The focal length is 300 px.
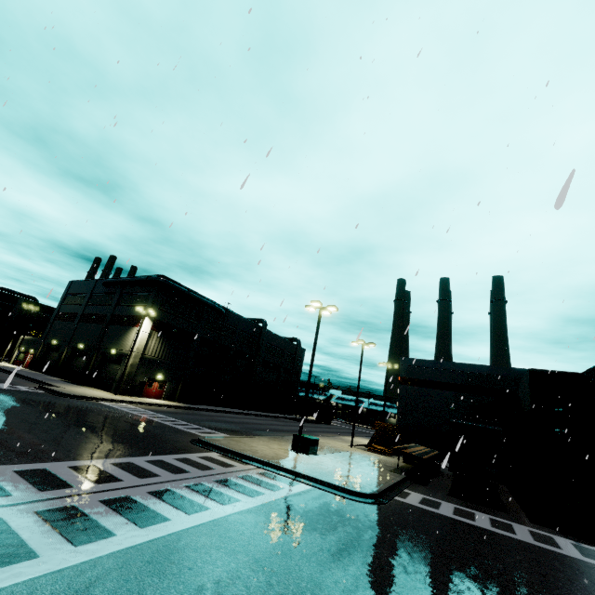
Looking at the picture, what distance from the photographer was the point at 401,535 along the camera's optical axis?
30.8 feet

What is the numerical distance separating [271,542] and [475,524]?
9.78 metres

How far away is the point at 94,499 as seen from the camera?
764cm

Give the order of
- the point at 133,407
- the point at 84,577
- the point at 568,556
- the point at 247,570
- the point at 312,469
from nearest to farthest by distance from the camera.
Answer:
the point at 84,577, the point at 247,570, the point at 568,556, the point at 312,469, the point at 133,407

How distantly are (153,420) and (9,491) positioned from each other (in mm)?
16127

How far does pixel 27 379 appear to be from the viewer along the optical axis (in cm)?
3253

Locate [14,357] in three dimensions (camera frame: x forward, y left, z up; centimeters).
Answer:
(4978, 4737, -1003)

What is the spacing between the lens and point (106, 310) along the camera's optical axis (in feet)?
137

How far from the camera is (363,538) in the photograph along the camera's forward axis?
8.53 metres

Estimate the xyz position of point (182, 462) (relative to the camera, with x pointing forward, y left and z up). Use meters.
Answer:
(12.64, 4.88, -7.01)

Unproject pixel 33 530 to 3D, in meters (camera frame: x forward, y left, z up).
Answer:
(5.84, 5.17, -4.57)

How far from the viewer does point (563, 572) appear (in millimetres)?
9000

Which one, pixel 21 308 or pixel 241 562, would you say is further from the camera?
pixel 21 308

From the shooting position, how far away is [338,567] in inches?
264

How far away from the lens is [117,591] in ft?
15.4

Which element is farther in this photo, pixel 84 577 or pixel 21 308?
pixel 21 308

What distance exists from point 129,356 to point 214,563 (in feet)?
107

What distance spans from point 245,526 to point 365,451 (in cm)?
2222

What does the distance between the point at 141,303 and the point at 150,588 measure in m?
38.0

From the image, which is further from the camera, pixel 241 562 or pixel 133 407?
pixel 133 407

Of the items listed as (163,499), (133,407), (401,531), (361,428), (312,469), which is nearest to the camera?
(163,499)

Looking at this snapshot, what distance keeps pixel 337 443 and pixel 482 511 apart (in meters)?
15.3

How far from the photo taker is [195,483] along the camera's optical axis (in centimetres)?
1032
